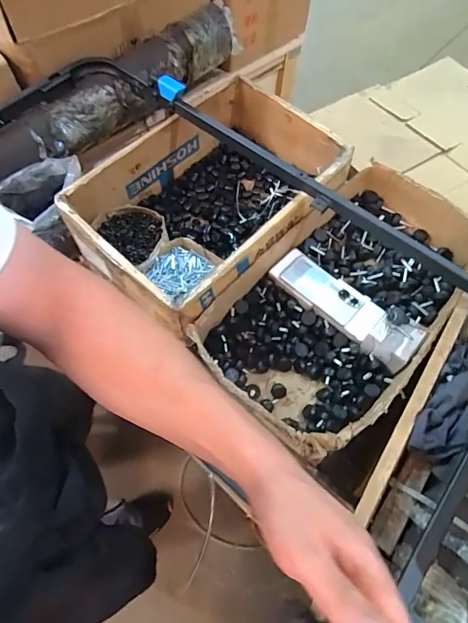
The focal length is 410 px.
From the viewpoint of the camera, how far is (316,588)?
0.28 metres

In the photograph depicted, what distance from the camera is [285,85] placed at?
1.41 m

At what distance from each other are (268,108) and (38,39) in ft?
1.72

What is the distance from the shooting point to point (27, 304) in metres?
0.35

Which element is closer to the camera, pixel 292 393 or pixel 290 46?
pixel 292 393

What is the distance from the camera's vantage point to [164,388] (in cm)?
35.7

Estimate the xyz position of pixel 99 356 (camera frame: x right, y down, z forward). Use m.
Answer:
(-0.119, 0.040, 0.369)

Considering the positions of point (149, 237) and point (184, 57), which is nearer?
point (149, 237)

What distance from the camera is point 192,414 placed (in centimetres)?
35.1

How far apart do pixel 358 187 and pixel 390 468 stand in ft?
2.04

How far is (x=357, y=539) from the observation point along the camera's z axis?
0.31m

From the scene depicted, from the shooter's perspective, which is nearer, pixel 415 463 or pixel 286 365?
pixel 415 463

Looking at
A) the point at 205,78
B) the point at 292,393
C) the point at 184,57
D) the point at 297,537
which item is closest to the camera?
the point at 297,537

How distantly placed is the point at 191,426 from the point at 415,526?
400mm

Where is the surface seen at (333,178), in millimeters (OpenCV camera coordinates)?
(207, -276, 847)

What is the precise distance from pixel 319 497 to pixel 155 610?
4.128 ft

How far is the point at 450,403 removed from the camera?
1.997 feet

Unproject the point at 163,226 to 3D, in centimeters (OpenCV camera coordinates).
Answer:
(-15.0, -18.1, 88.0)

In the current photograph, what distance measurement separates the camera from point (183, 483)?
4.347ft

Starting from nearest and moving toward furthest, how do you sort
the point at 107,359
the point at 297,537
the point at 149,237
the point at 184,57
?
the point at 297,537 < the point at 107,359 < the point at 149,237 < the point at 184,57

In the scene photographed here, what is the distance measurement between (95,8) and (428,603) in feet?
3.92

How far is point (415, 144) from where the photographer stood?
6.018ft
